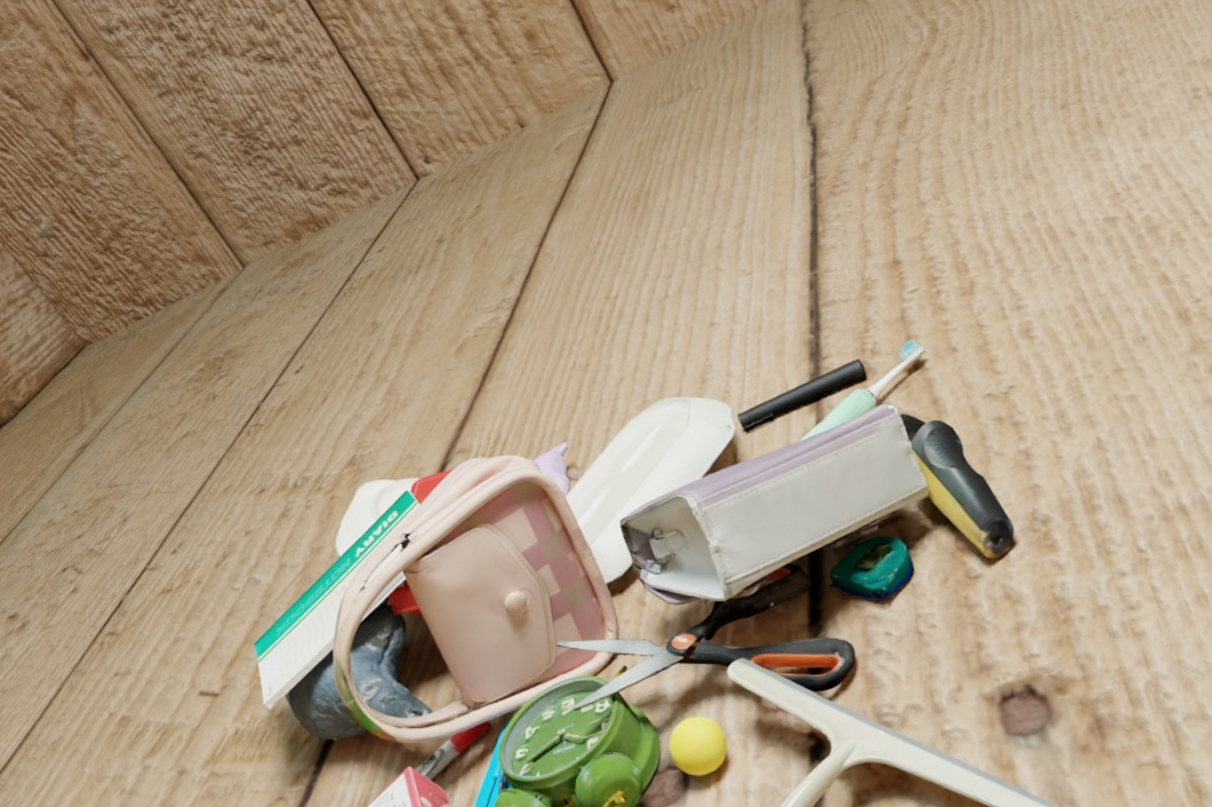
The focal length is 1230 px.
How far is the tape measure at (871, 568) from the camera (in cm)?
93.3
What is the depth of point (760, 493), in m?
0.905
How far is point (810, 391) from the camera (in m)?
1.193
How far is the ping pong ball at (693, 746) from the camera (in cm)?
85.6
